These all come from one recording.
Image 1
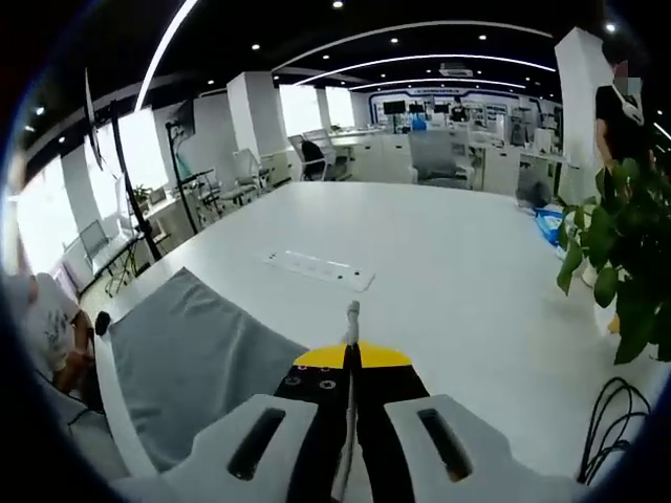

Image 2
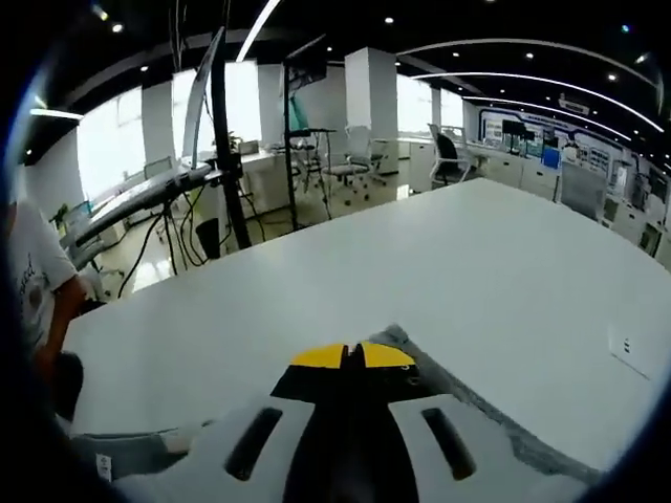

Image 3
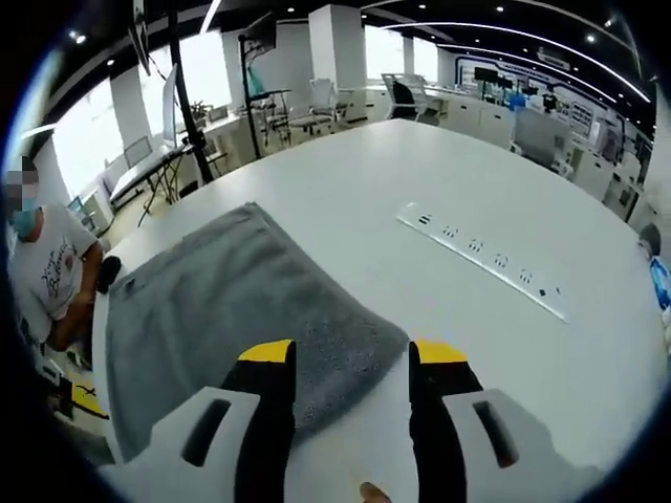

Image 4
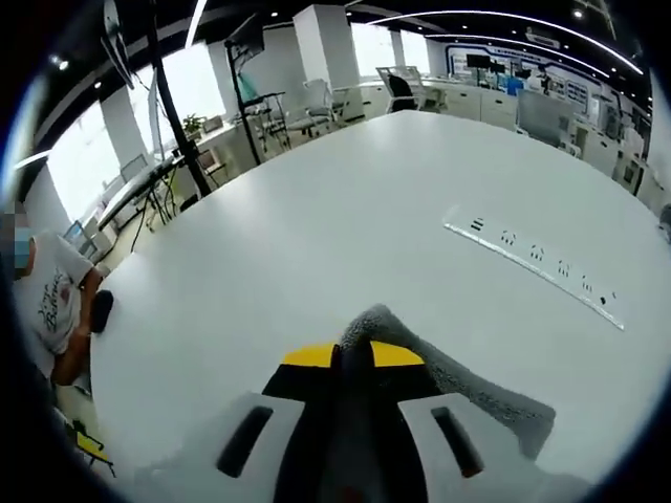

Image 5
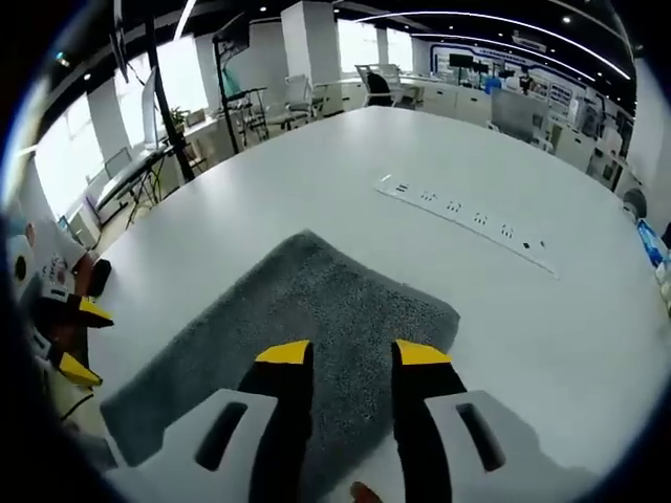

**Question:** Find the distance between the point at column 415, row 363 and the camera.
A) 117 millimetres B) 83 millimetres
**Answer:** B) 83 millimetres

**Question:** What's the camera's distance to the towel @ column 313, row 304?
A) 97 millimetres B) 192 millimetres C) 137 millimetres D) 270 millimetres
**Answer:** B) 192 millimetres

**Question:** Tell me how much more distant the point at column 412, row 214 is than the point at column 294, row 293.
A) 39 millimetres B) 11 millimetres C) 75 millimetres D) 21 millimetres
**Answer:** C) 75 millimetres

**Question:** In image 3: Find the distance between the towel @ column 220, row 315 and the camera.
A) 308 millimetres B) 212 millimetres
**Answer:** B) 212 millimetres

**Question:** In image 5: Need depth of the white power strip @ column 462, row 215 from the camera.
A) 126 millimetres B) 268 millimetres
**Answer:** B) 268 millimetres

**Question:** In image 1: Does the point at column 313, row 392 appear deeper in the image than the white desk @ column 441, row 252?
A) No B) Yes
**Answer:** A) No

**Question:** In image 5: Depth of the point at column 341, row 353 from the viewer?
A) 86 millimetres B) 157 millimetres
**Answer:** B) 157 millimetres

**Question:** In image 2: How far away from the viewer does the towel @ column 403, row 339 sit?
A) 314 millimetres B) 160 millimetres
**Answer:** B) 160 millimetres

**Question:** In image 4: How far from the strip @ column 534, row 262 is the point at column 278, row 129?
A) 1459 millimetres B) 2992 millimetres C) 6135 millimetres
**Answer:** B) 2992 millimetres

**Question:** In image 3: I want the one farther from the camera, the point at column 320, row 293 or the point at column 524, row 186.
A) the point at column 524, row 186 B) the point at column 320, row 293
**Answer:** A) the point at column 524, row 186

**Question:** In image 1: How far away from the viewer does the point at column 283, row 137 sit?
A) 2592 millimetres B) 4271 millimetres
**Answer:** B) 4271 millimetres

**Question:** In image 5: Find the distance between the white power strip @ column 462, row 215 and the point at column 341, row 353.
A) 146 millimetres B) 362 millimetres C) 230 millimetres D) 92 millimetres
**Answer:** C) 230 millimetres

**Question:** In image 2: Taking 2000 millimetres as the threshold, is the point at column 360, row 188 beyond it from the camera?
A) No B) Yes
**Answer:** B) Yes

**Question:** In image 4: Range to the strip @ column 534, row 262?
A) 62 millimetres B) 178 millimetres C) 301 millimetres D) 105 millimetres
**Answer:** B) 178 millimetres

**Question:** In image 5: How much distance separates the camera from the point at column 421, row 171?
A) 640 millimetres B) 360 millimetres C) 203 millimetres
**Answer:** B) 360 millimetres

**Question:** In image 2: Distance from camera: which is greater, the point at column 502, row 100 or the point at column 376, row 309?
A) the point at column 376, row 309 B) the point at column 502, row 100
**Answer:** B) the point at column 502, row 100

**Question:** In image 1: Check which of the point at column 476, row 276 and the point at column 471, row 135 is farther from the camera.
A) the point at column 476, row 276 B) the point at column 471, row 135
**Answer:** B) the point at column 471, row 135

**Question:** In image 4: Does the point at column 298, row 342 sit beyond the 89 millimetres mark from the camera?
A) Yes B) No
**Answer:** A) Yes

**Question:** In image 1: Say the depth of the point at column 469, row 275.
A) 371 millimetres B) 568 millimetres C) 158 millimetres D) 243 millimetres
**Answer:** A) 371 millimetres

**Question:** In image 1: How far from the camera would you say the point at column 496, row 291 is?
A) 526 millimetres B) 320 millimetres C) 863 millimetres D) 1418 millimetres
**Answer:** B) 320 millimetres

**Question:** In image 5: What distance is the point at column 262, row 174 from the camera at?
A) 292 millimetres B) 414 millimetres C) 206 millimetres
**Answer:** B) 414 millimetres

